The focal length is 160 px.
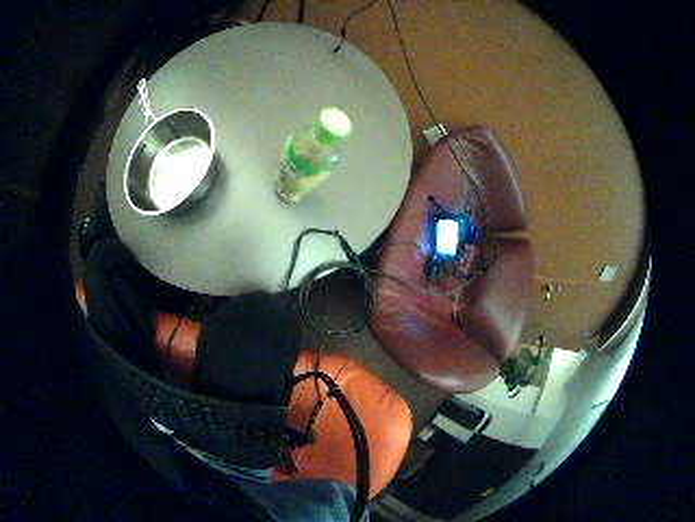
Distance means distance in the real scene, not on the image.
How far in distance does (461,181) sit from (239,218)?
76.6 cm

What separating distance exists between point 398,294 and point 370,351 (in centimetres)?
103.5

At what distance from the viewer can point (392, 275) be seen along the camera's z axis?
40.0cm

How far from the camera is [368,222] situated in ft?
1.317

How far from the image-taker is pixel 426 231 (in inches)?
18.80

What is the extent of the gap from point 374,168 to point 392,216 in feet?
0.458

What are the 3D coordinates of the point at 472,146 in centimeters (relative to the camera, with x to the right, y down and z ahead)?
(51.0, -44.6, 51.6)

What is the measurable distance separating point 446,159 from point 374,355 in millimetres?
1366

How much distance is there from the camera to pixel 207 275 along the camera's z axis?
22.3cm

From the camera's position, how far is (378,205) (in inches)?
16.47

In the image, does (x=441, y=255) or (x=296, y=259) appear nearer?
(x=296, y=259)

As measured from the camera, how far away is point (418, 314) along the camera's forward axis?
0.396 m

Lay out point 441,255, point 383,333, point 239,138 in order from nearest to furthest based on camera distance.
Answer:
point 239,138 → point 383,333 → point 441,255

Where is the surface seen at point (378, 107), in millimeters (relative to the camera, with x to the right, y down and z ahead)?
(89, -487, 434)

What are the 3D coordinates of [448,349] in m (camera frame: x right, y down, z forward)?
(0.262, 0.267, 0.364)

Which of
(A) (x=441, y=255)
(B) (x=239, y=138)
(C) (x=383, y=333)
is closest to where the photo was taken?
(B) (x=239, y=138)

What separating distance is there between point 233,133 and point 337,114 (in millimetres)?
270

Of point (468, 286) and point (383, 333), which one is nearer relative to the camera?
point (383, 333)

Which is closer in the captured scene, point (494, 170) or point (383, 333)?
point (383, 333)

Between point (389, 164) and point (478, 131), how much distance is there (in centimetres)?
51.3

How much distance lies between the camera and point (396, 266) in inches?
16.30

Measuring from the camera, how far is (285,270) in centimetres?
30.2

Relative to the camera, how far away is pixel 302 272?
0.320 metres
